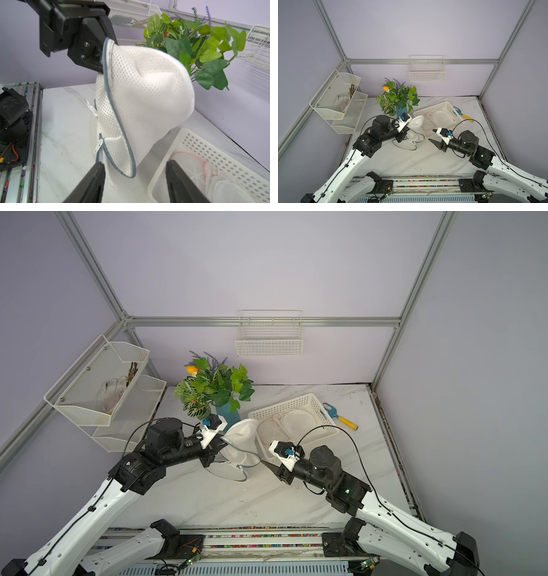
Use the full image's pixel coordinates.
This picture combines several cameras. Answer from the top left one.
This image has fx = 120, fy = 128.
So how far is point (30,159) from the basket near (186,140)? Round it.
50 cm.

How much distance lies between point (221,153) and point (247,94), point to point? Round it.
26 cm.

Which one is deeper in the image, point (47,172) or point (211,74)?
Point (47,172).

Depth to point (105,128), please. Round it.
18 cm.

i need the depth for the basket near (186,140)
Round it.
44 cm.

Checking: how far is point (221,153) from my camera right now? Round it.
38 cm.

